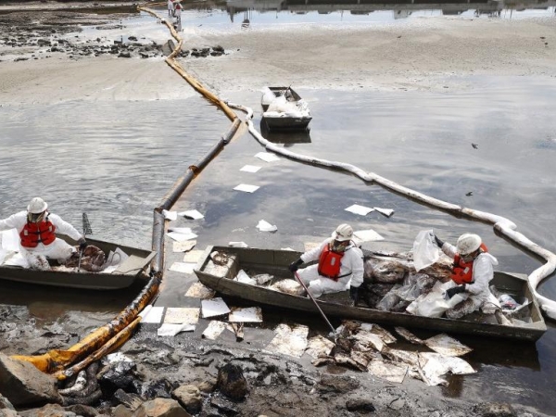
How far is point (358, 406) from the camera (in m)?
7.86
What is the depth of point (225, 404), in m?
7.83
